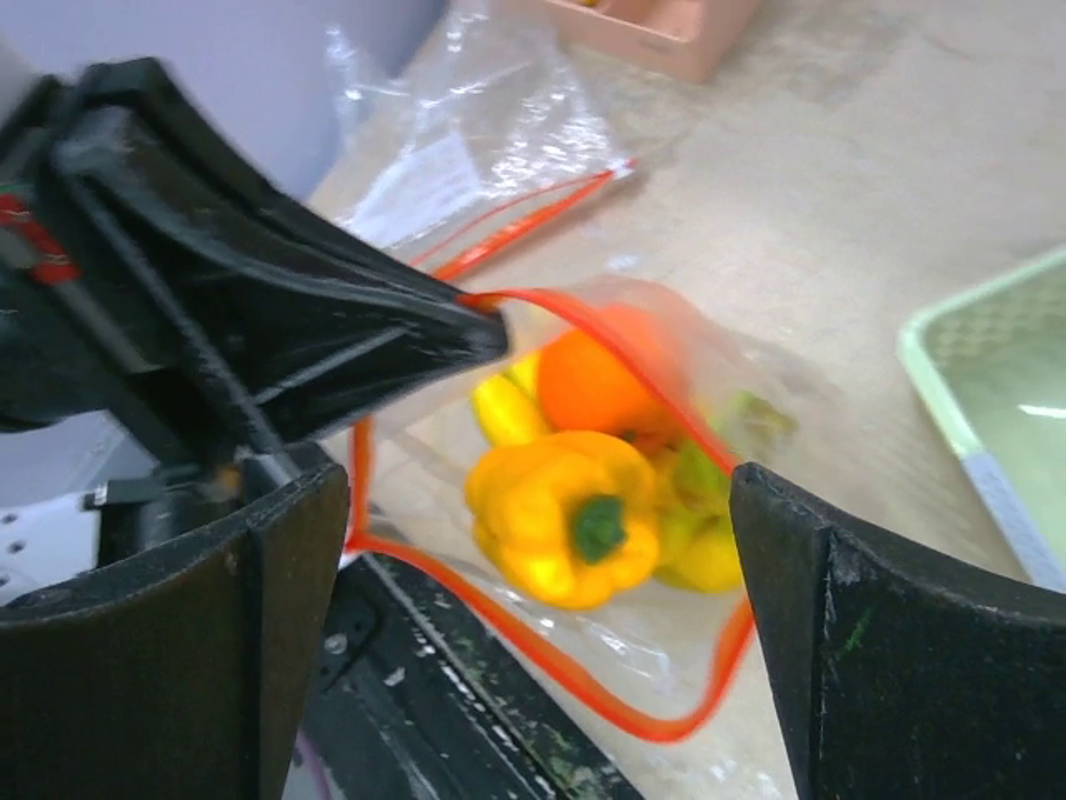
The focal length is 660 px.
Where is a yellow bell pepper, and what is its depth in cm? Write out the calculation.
Pixel: (560, 504)
Opposite edges: (549, 436), (588, 607)
Apparent span = √((588 - 549)² + (607 - 436)²) = 175 px
Physical span ≈ 6.8 cm
Depth = focal length · physical span / apparent span = 660 · 6.8 / 175 = 25.6 cm
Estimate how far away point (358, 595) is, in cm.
46.0
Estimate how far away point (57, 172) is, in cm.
13.1
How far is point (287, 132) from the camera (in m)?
0.613
